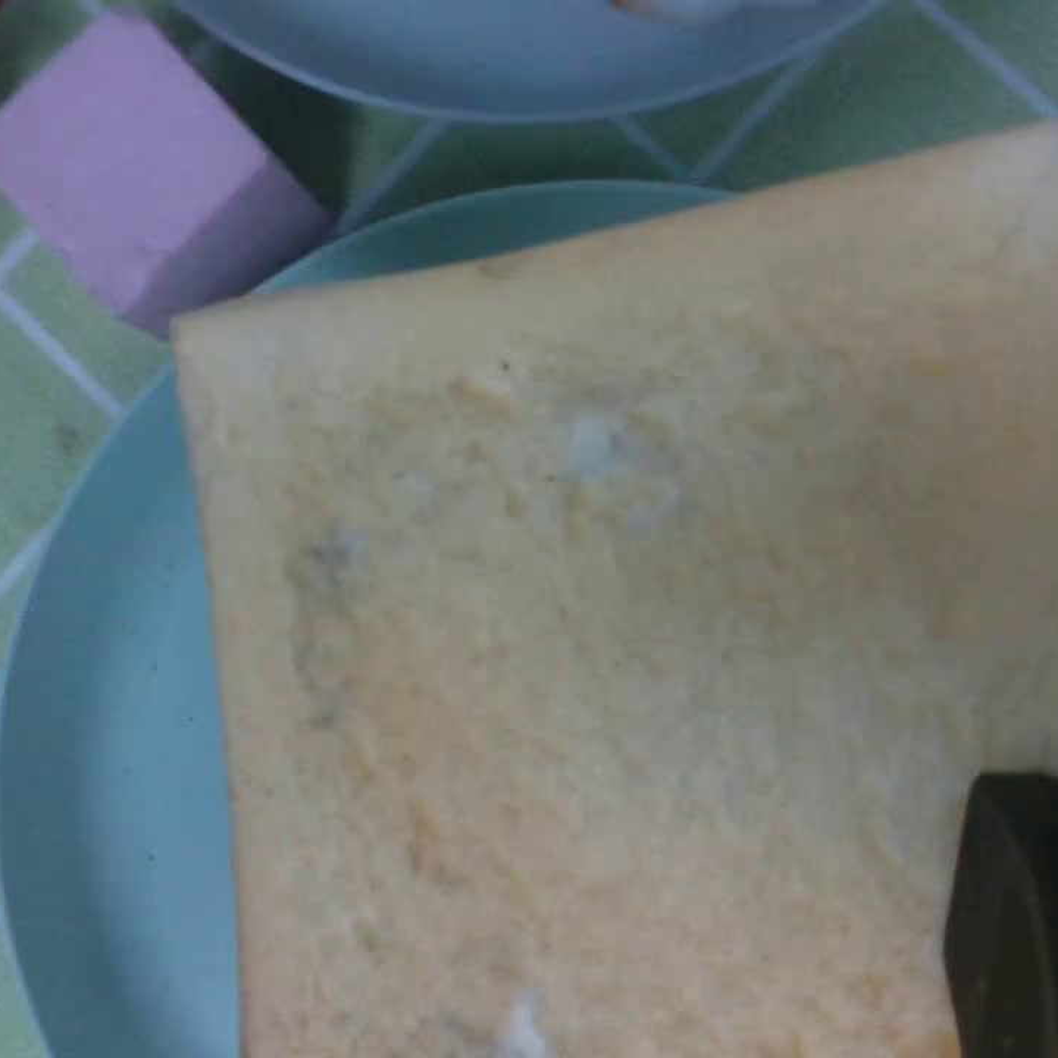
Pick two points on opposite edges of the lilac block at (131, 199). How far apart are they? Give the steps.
Physical size ≈ 3.4 cm
Endpoints: (65, 261), (231, 108)
Size in the image = √((231 - 65)² + (261 - 108)²) = 226 px
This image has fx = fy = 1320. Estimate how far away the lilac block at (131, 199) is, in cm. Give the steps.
Depth = focal length × physical size / size in the image = 1320 × 3.4 / 226 = 19.9 cm
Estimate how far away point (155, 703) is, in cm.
23.4
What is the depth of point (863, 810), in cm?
11.2
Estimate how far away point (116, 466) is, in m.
0.219
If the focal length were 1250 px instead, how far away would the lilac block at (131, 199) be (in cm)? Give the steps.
Depth = focal length × physical size / size in the image = 1250 × 3.4 / 226 = 18.8 cm
